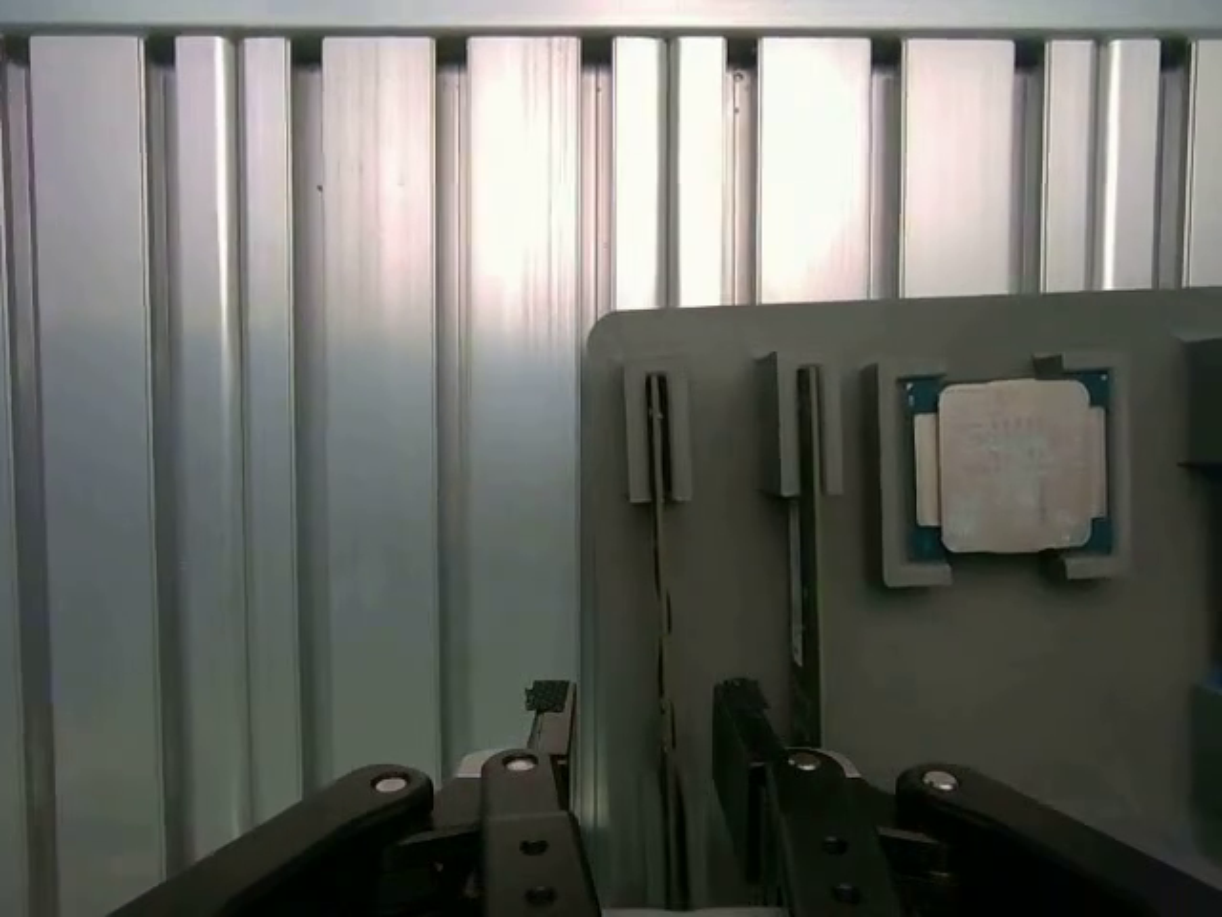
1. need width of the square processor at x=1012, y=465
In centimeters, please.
About 4.2cm
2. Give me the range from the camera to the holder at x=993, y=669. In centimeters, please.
About 20.1cm
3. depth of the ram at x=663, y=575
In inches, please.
About 7.6in
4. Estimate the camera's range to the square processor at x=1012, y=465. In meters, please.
About 0.187m
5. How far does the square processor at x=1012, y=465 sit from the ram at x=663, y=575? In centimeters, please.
About 9.2cm
